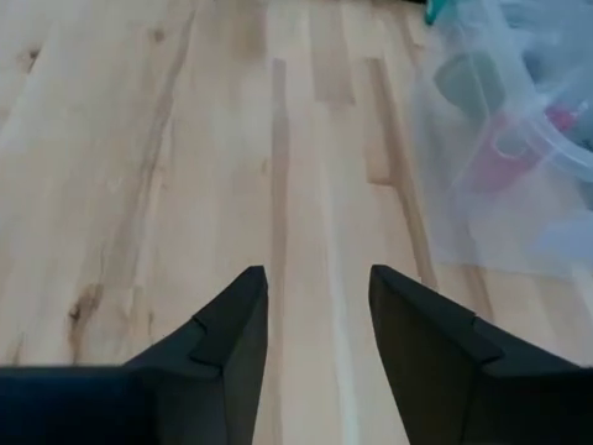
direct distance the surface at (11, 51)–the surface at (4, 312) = 10.1 in.
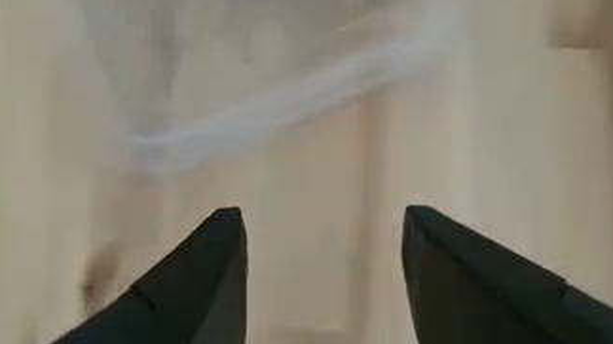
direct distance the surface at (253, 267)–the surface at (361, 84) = 4.0 in.
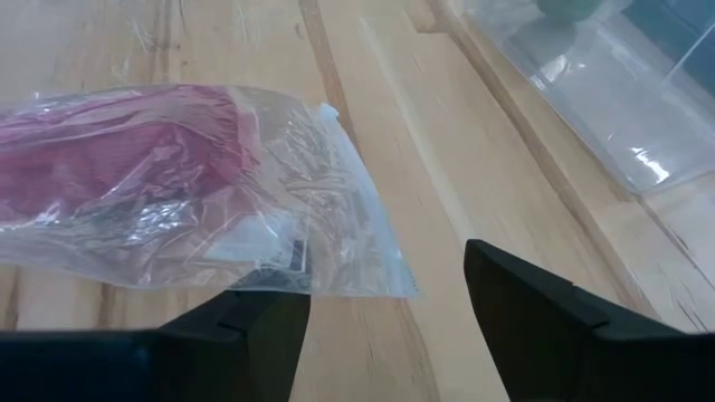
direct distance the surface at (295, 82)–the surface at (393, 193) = 4.0 in.
